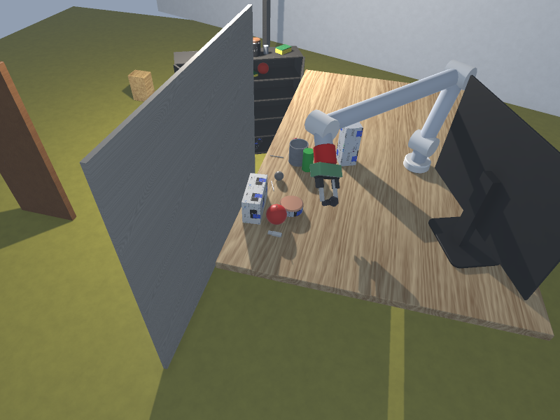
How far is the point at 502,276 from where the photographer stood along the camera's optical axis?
117.6 centimetres

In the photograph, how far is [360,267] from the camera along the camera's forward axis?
1185 millimetres

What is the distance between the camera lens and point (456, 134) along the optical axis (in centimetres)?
127.5

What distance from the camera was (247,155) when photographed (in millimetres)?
2587

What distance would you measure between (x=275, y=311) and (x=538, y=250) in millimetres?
1425

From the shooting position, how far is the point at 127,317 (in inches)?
81.14

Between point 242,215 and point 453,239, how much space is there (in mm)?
716

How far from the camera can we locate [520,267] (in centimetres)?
101.4

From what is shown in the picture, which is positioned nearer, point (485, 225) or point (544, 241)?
point (544, 241)

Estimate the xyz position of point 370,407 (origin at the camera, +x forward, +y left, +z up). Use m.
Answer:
(1.763, -0.422, -0.921)

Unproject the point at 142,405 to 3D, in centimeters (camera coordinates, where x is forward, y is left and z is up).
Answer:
(173.8, 63.2, -89.9)

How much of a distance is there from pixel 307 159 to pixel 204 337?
1127 mm

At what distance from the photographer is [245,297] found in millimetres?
2179

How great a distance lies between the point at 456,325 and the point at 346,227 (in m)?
1.221

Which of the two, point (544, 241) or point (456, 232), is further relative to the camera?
point (456, 232)

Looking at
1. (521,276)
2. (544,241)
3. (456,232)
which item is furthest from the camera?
(456,232)

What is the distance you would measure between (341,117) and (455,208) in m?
0.555

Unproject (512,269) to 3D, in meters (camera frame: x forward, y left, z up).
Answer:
(1.047, -0.642, -0.165)

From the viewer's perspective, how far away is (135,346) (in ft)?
6.378

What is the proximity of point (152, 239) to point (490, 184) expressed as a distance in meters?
1.168

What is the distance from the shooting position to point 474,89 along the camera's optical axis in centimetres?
116.2

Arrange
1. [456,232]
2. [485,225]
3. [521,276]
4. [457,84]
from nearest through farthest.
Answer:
[521,276], [485,225], [456,232], [457,84]

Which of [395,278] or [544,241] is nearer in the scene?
[544,241]
